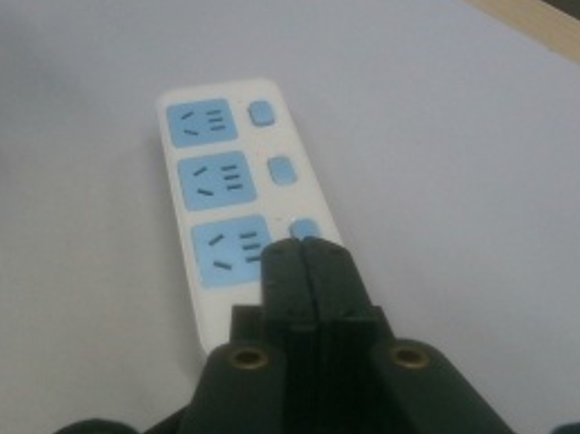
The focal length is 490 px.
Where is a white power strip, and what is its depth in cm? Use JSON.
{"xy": [243, 183], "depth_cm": 23.6}
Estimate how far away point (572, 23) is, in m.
0.402
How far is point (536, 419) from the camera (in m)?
0.209
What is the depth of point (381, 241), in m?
0.257
